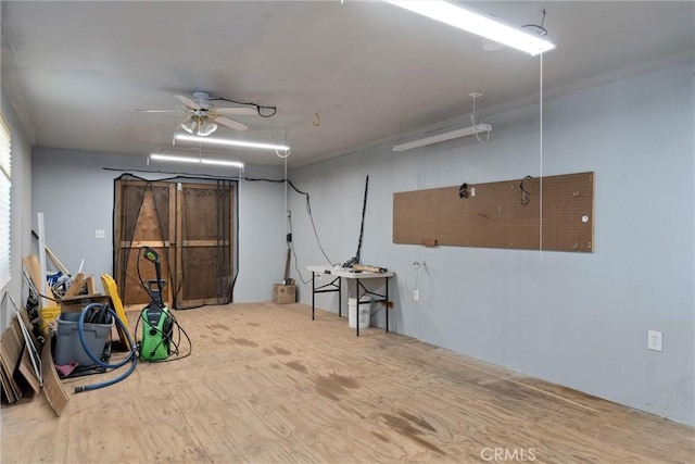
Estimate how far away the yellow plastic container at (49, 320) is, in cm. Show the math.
Edges: (47, 305), (47, 334)
Actual size ≈ 30.3 cm
Apparent size = 334 - 305 = 29 px
Focal length ≈ 430 px
Depth = focal length · actual size / apparent size = 430 · 30.3 / 29 = 449.3 cm
